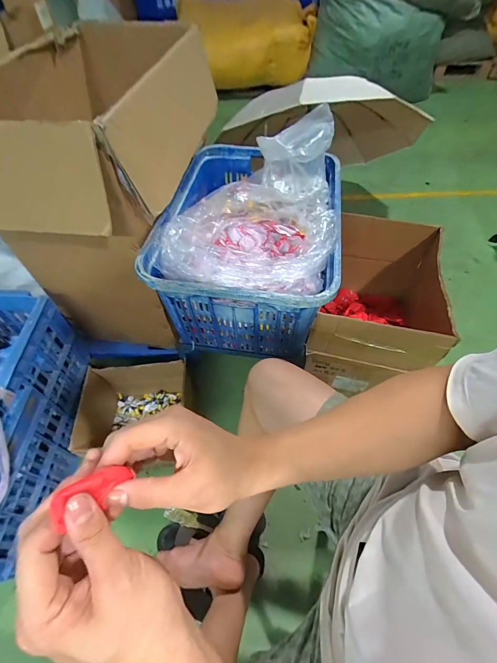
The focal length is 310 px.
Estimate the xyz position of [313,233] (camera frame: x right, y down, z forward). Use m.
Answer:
(0.138, -0.209, 0.666)

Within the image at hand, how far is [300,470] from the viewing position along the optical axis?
273 millimetres

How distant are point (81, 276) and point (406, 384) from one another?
2.641 ft

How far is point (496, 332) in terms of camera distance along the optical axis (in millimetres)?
1245

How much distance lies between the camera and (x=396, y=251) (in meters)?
1.096

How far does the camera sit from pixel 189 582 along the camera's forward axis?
2.227 feet

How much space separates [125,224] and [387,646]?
73.4cm

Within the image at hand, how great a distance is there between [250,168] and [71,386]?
2.933ft

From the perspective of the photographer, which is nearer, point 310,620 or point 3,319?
point 310,620

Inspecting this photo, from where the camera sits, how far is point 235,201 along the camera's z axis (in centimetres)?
67.7

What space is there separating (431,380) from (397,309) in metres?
0.923

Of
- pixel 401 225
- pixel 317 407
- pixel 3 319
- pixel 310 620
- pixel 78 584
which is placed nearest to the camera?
pixel 78 584

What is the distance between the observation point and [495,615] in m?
0.168

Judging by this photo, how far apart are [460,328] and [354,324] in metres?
0.788

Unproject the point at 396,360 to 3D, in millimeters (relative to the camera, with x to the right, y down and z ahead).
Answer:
(403, 80, 851)

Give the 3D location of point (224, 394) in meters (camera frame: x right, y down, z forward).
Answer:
(-0.087, 0.225, 1.110)

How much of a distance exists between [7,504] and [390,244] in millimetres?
1314

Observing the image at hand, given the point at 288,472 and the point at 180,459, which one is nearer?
the point at 180,459

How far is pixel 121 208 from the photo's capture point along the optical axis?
638mm

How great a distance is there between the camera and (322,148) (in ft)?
2.487

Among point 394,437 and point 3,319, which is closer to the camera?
point 394,437

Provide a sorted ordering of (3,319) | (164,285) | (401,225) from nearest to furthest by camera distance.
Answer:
(164,285)
(3,319)
(401,225)

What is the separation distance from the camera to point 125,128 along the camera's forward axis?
0.563 metres
